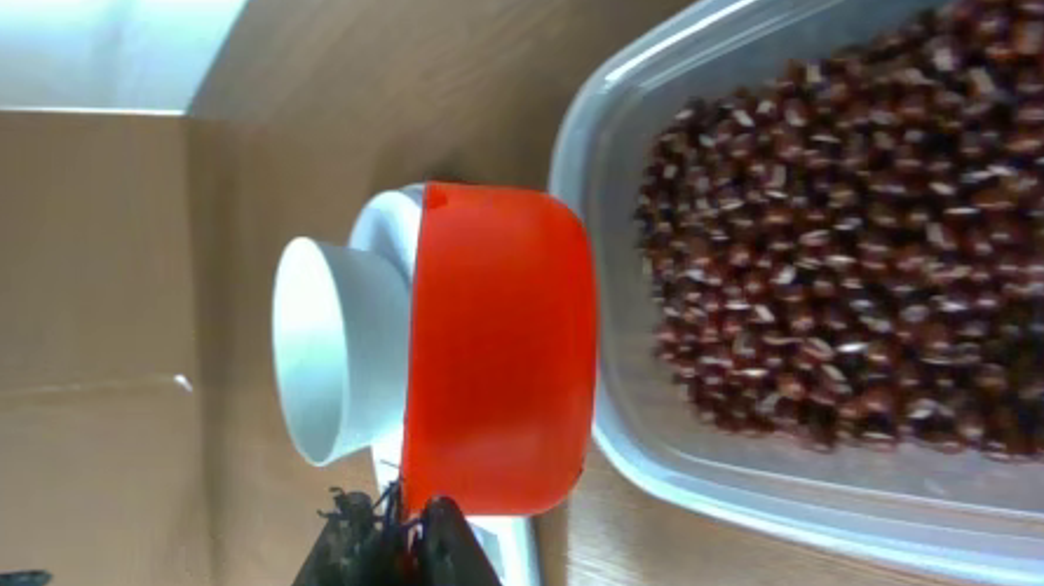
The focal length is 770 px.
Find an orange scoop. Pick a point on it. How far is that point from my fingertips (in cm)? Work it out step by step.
Where the fingertips would meet: at (409, 533), depth ≈ 9.5 cm
Orange scoop: at (503, 280), depth ≈ 10.9 cm
Ahead = object depth - fingertip depth = 10.9 - 9.5 = 1.4 cm
Right of the fingertips ≈ 1.3 cm
Down from the fingertips ≈ -3.1 cm
Straight-line distance = sqrt(ahead^2 + right^2 + down^2) = sqrt(1.4^2 + 1.3^2 + (-3.1)^2) = 3.6 cm
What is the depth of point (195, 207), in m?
1.14
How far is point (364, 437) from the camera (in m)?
0.38
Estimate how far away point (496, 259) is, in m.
0.11
